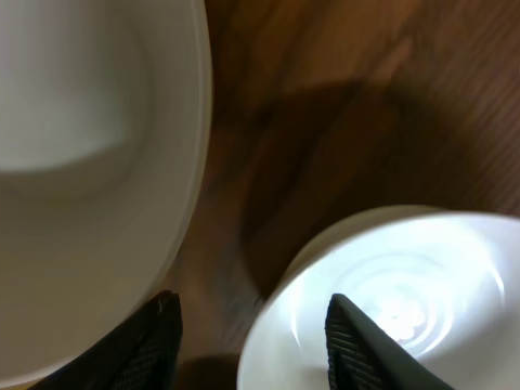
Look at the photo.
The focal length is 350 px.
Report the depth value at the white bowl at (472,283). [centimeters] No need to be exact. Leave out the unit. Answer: 14
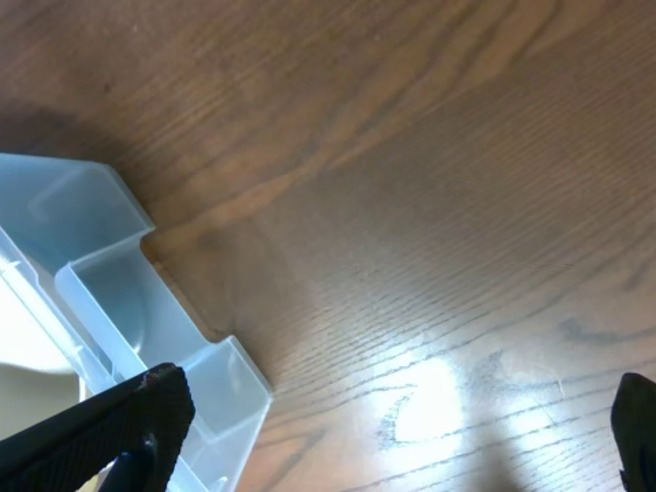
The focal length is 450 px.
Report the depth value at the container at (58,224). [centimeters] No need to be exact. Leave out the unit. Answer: 28
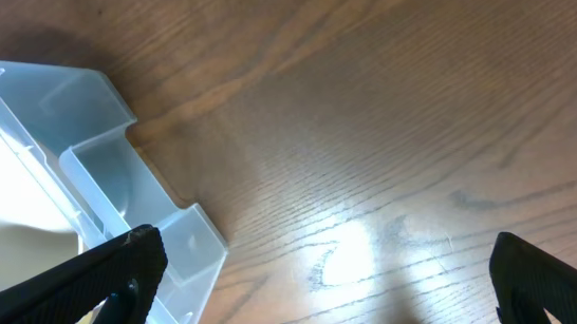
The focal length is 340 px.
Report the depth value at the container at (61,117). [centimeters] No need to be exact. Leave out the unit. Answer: 28
